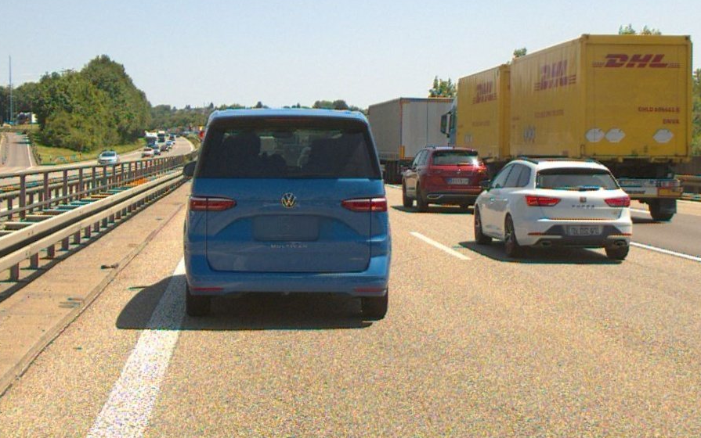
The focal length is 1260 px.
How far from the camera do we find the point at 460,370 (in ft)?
29.3

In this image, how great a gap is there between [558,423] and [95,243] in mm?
12672

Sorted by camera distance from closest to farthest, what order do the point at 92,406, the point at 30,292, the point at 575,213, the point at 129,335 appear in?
the point at 92,406 < the point at 129,335 < the point at 30,292 < the point at 575,213

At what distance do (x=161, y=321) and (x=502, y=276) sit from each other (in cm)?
561

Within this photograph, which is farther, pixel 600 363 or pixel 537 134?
pixel 537 134

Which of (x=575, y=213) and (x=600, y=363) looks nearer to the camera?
(x=600, y=363)

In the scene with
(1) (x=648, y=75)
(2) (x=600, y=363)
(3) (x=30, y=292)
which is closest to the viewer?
(2) (x=600, y=363)

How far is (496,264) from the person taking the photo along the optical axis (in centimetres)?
1719

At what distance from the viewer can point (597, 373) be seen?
29.1ft

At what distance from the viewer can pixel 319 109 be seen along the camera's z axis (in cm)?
1100

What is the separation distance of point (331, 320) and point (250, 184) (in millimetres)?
1490

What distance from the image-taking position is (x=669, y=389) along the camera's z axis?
27.5 feet

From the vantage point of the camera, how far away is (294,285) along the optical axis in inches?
425

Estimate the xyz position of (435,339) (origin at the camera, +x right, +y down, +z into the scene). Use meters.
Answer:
(0.69, 0.94, 10.45)

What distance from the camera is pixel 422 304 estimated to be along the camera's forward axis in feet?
41.4

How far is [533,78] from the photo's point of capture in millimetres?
33498

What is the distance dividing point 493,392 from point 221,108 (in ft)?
14.9

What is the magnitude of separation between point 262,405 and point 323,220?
3.31 m

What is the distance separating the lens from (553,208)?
17.9m

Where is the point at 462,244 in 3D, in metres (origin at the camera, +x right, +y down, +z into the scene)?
(1.82, 0.39, 20.87)

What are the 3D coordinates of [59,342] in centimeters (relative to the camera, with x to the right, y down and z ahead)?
(-229, 93, 989)

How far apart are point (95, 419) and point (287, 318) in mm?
4115
